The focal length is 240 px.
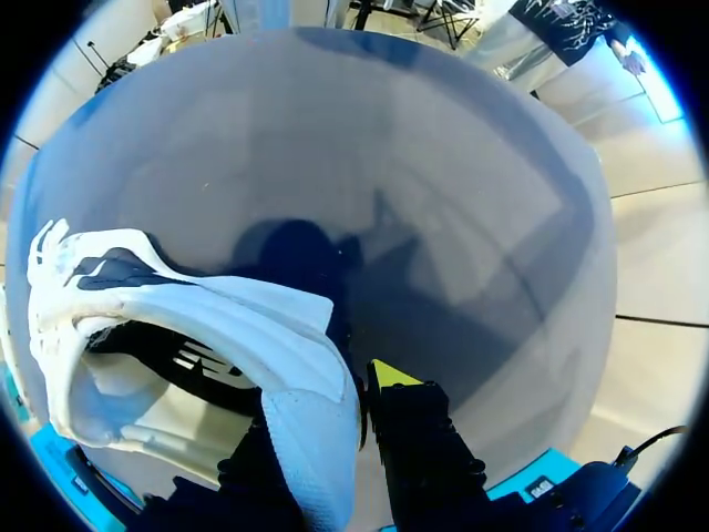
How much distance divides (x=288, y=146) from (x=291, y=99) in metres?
0.05

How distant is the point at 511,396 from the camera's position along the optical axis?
19.4 cm

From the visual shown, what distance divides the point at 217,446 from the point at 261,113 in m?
0.28

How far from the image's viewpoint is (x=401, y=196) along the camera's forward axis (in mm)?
172

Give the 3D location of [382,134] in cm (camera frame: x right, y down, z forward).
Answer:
(2.5, -11.4, 17.1)

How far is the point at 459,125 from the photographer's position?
0.18 m

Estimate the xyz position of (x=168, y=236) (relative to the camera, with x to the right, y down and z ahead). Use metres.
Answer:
(-0.144, -0.027, 0.140)

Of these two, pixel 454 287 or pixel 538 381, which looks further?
pixel 538 381

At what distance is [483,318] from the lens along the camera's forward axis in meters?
0.18

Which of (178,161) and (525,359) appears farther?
(525,359)

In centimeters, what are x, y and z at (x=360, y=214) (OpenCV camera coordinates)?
(0.6, -4.1, 16.6)

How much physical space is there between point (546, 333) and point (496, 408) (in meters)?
0.11

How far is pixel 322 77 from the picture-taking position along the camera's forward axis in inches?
6.39

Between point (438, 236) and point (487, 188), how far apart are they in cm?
8.1

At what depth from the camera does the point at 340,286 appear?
0.16m

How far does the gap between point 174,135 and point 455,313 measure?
0.30 m

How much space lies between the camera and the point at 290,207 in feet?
0.52

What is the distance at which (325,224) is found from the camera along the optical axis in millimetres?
162

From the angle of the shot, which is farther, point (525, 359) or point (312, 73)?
point (525, 359)

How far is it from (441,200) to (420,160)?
3.8 centimetres

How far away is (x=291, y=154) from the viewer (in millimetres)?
158
